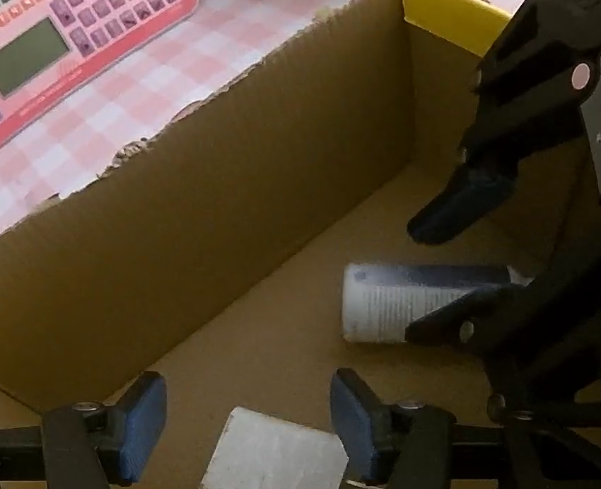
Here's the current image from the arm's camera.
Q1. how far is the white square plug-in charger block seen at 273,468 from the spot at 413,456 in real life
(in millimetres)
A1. 111 millimetres.

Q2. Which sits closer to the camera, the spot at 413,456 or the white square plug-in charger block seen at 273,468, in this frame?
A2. The spot at 413,456.

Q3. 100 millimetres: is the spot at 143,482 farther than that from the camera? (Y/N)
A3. Y.

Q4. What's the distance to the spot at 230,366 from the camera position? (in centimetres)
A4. 23.9 centimetres.

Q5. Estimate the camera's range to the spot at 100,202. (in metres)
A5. 0.168 metres.

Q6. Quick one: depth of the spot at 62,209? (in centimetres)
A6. 16.0 centimetres.

